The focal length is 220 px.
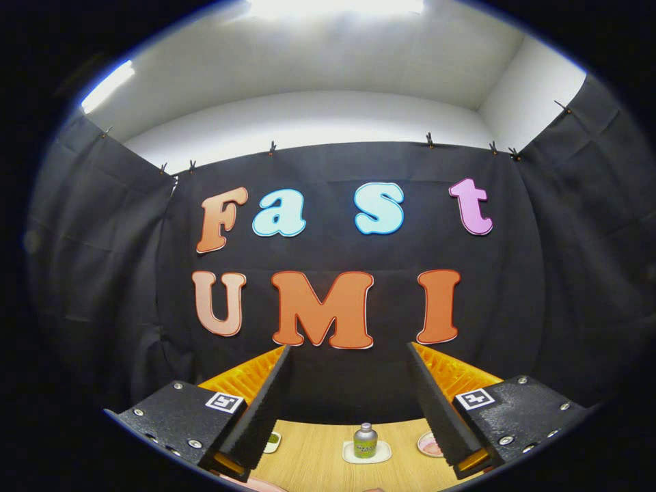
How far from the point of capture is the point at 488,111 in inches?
58.24

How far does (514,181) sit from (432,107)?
4.985ft

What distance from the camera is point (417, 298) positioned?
27.36 inches

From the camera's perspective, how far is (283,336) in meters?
0.721

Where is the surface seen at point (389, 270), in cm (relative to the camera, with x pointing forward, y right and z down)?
(73.3, 20.8, 9.4)

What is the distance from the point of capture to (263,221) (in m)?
0.862

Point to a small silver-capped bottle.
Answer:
(365, 440)

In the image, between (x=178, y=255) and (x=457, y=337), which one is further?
(x=178, y=255)

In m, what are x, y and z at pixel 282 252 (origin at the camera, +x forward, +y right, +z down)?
(0.812, -0.168, 0.026)

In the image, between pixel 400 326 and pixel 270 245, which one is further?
pixel 270 245

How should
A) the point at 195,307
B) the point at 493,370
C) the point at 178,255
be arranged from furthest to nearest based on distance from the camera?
the point at 178,255 > the point at 195,307 > the point at 493,370

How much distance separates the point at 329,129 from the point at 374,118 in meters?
0.417

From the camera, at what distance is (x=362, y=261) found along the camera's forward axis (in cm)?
75.4

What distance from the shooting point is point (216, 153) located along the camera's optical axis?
148.1cm

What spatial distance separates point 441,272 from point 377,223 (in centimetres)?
30.6

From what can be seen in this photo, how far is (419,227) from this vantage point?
2.499ft

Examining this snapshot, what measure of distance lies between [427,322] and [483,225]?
492mm

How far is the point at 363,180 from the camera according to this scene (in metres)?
0.866
